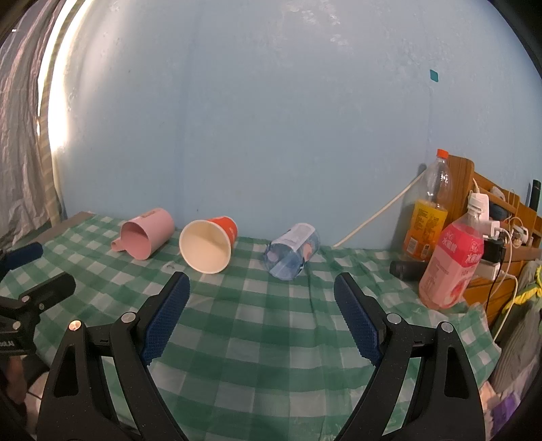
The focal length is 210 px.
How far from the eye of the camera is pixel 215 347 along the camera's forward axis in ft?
0.651

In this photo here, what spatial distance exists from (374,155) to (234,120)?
0.991 ft

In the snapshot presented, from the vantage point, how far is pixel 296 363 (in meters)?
0.188

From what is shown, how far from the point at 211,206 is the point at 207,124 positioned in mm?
177

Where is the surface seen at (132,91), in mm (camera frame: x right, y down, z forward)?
(-315, -312, 360)

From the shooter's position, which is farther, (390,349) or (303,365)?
(303,365)

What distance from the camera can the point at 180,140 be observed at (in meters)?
0.403

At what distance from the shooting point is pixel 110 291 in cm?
23.7

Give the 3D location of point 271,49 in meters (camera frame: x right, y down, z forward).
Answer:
(0.018, -0.352, 0.322)

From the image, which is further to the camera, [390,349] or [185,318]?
[185,318]

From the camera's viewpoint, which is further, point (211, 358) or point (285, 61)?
point (285, 61)

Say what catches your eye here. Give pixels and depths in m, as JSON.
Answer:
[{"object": "paper cup", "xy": [208, 244], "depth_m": 0.384}]

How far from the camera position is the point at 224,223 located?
14.02 inches

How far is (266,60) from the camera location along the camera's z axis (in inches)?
13.10

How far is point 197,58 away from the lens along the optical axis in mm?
334

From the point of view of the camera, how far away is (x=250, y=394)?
14.8cm

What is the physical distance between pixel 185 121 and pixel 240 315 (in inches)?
15.17

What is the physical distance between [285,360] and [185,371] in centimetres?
10.7
